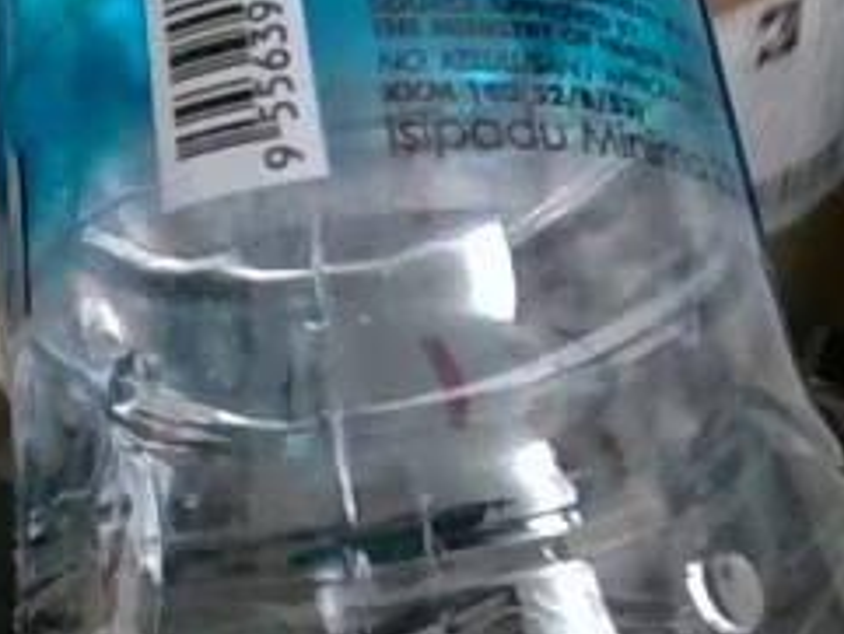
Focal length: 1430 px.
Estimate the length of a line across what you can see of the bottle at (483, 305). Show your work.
Real size ≈ 4.3 cm
Endpoints: (5, 336), (763, 288)
Size in pixels = sqrt((763 - 5)^2 + (336 - 288)^2) = 760 px
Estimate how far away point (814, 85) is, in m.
0.44
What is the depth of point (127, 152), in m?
0.08
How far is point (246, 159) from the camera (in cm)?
7.6
